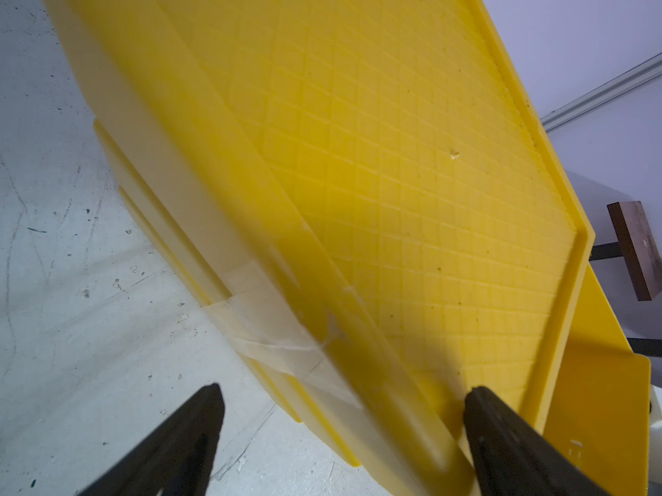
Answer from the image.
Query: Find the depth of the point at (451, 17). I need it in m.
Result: About 0.136 metres from the camera.
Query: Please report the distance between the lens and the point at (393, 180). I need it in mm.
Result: The depth is 96 millimetres.
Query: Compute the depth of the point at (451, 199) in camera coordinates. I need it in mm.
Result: Somewhere near 111 millimetres.
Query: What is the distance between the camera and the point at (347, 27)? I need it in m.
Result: About 0.098 metres.
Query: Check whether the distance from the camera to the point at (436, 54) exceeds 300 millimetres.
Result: no
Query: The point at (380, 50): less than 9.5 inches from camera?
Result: yes
